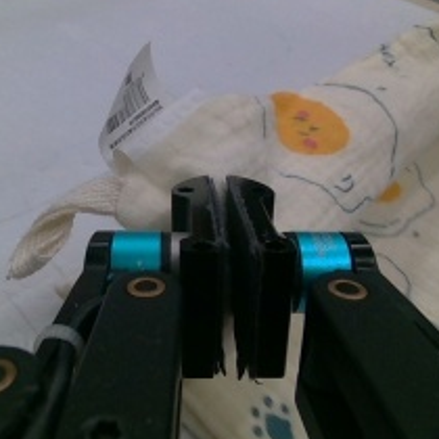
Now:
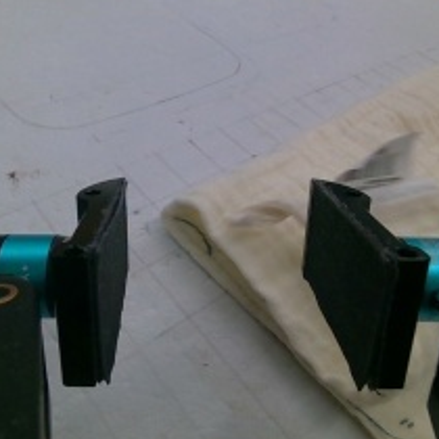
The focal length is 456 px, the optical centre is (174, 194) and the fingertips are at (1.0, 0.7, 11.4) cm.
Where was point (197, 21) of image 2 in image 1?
[143, 69]
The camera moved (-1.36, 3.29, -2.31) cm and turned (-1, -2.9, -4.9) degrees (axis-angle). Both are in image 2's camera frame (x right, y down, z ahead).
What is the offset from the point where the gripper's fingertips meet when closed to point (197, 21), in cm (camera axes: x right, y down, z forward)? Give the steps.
Same point in image 1: (143, 69)
Lens distortion: small
Without the rotation = (143, 69) rotated by (1, 2.9, 4.9) degrees = (177, 59)
Disparity in y = 59 - 21 = 38 px
Pixels from centre = 59 - 194 = -135 px
Depth = (focal length · move down - pixels from centre · move ahead) / disparity = (456 · 3.29 - (-135) · (-2.31)) / 38 = (1500.24 - 311.85) / 38 = 1188.39 / 38 = 31.3 cm
Right of the camera = (x - centre x) · depth / focal length = (197 - 174) · 31.3 / 456 = 1.6 cm
Down from the camera = (y - centre y) · depth / focal length = (21 - 194) · 31.3 / 456 = -11.9 cm
Offset = (right, down, depth) - fingertips = (1.6, -11.9, 31.3) - (1.0, 0.7, 11.4) = (0.6, -12.6, 19.9) cm
Between the fingers? no
